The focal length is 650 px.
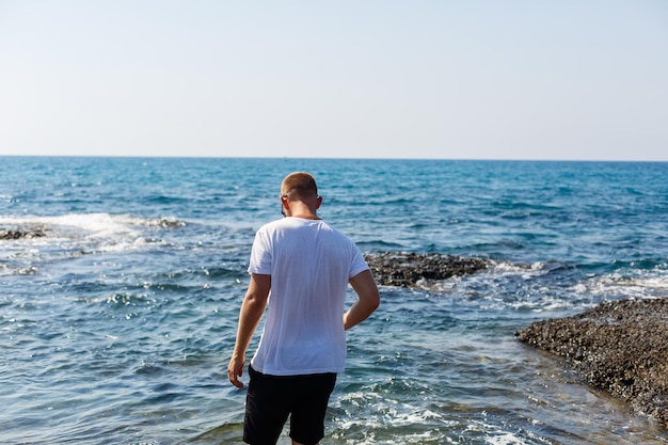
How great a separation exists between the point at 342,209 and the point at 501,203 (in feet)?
35.6

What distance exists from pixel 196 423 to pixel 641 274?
1404 cm

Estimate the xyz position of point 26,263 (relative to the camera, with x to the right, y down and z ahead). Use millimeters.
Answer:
(-8359, 1101, 17547)

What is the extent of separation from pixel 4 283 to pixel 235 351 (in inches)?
492

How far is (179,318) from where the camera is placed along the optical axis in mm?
12359

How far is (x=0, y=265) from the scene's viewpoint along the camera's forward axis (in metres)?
17.1

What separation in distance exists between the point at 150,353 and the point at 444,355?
4.58 metres

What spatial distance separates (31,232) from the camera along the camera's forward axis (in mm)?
23328

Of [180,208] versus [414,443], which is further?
[180,208]

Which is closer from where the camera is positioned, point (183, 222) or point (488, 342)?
point (488, 342)

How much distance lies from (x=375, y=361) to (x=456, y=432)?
2789 mm

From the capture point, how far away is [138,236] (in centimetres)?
2348

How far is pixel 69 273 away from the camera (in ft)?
53.1

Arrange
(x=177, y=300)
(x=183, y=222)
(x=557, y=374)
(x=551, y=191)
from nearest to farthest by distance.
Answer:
(x=557, y=374) < (x=177, y=300) < (x=183, y=222) < (x=551, y=191)

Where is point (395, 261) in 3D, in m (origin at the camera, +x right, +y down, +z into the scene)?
(1.70, 1.10, 17.94)

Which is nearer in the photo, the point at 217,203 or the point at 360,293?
the point at 360,293

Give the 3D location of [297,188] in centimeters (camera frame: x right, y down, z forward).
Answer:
(-26, -24, 450)

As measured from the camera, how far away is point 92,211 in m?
32.9

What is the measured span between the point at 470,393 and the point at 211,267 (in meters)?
10.5

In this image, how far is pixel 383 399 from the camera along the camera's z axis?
826 cm

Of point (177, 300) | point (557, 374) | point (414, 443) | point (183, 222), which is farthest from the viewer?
point (183, 222)

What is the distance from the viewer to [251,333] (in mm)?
4445

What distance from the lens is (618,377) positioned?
8.57 metres
